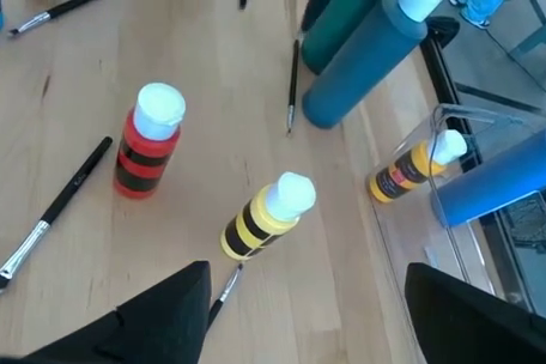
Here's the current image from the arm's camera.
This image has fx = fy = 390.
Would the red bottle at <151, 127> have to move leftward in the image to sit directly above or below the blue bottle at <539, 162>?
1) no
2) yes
1
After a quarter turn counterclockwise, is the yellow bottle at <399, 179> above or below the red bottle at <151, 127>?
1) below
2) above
2
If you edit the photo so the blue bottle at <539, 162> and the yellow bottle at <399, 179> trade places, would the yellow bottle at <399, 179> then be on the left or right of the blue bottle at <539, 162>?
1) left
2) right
2
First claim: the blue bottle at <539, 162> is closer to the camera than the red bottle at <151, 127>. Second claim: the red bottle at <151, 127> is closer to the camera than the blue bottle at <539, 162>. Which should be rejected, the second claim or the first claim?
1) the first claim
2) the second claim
1
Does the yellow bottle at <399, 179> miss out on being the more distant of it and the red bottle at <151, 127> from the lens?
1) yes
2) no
2
